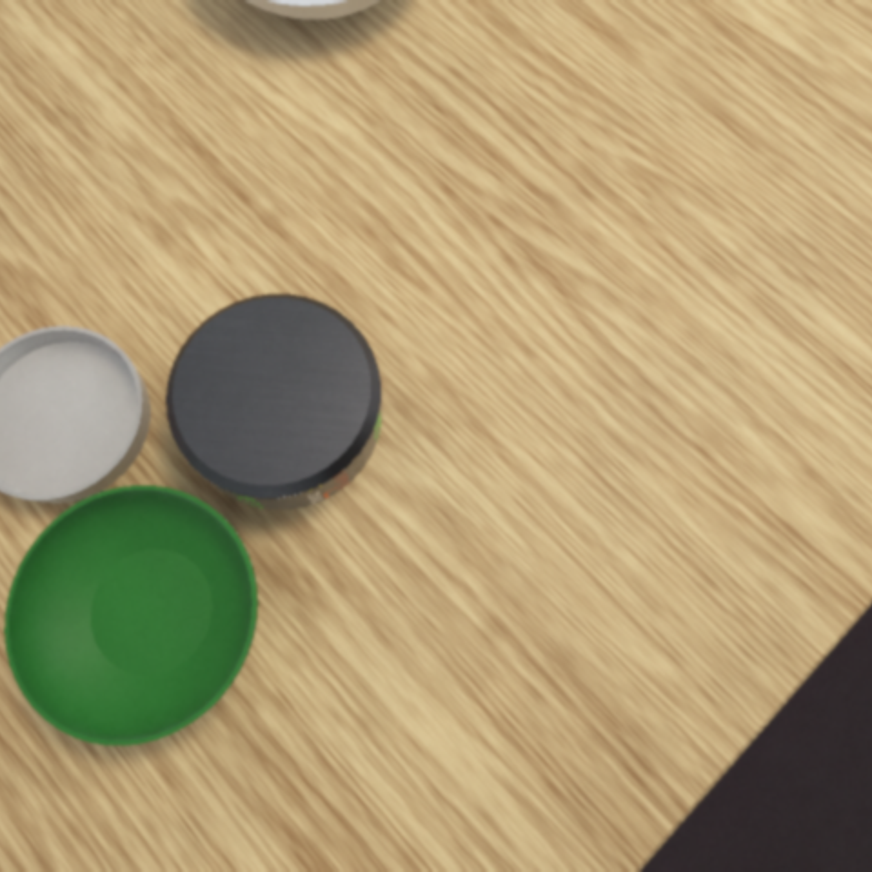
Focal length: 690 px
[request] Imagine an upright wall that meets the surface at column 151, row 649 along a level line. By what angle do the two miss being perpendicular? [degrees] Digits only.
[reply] 0
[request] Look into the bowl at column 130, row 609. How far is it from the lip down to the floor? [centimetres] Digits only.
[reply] 2.2
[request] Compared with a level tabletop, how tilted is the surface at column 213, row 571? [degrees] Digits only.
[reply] 25
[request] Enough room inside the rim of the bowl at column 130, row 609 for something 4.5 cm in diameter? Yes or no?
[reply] Yes
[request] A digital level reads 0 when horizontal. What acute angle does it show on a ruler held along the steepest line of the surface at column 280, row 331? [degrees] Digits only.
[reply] 0
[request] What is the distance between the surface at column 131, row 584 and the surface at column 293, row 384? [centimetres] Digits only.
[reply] 10.5
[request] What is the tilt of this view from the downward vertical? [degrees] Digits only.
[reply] 16
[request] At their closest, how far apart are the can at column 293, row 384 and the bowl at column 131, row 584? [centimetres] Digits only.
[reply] 0.8
